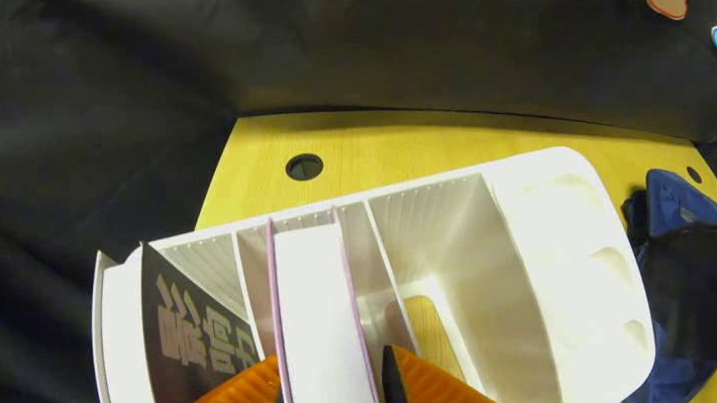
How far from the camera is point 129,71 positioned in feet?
0.982

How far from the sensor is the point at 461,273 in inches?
10.89

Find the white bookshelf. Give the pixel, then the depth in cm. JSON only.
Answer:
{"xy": [537, 247], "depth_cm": 18.0}

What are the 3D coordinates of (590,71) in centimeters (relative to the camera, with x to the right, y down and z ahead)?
(32.7, -21.0, 33.4)

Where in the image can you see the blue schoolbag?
(692, 288)

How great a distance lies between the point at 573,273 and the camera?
6.90 inches

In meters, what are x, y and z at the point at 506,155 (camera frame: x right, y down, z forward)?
(0.230, -0.083, 0.462)

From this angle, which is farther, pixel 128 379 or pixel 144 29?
pixel 144 29

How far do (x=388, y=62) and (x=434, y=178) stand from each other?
23.7 centimetres

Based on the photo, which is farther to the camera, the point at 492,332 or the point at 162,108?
the point at 162,108

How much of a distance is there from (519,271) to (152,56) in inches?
17.83

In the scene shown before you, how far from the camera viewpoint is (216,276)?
0.199m

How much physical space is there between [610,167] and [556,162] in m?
0.402

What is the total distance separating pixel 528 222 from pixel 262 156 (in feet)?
1.276

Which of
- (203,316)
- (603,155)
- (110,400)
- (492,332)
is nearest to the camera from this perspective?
(110,400)

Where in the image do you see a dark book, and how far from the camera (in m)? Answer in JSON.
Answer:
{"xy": [193, 326], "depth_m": 0.133}

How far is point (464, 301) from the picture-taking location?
285 millimetres

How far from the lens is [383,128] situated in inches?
19.42

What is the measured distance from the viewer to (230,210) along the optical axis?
0.418m

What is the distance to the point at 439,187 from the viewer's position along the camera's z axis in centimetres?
20.2
